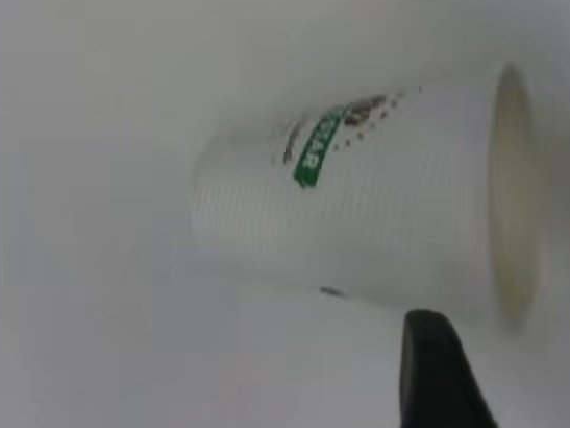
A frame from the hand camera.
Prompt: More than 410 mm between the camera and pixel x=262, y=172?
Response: Nope

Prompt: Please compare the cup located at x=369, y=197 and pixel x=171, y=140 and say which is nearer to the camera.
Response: Should be the cup located at x=369, y=197.

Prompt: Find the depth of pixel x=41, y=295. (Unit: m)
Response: It's roughly 0.371 m from the lens.

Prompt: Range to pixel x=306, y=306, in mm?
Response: I'd say 308 mm.

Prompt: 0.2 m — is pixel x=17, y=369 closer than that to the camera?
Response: Nope

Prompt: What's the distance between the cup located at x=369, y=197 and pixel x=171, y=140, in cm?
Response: 15.8 cm

